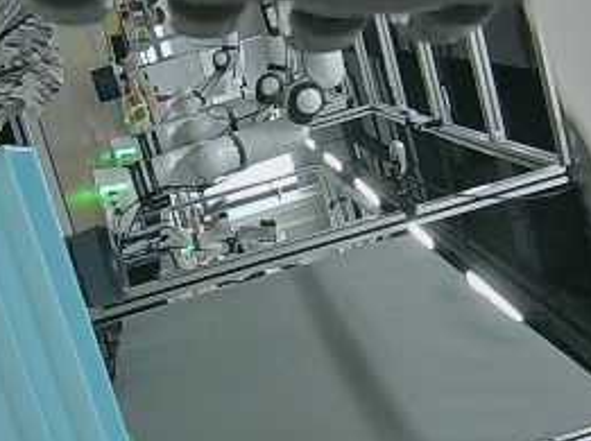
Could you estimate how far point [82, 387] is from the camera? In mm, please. 667 mm
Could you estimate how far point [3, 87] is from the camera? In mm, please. 1891 mm
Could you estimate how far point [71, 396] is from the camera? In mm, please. 667 mm
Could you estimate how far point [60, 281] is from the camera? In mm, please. 866 mm
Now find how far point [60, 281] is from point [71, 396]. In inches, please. 8.5 in
